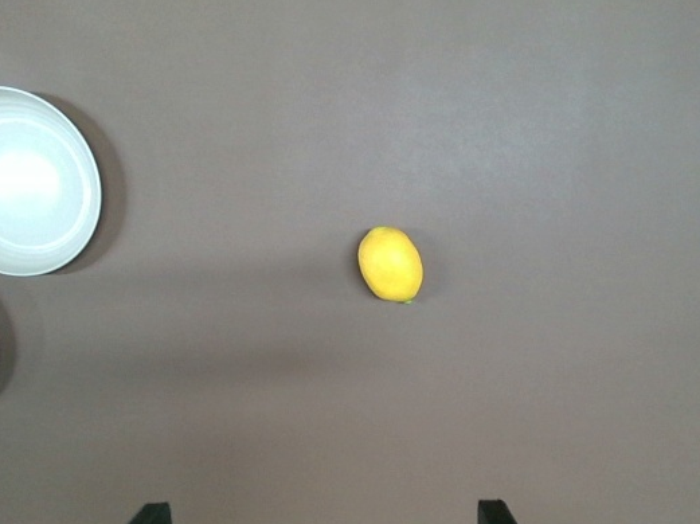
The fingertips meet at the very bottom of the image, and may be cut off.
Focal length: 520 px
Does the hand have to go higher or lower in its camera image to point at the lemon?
Up
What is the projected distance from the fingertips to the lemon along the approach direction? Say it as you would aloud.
Thirty-nine centimetres
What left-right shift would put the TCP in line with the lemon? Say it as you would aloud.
Right: four centimetres
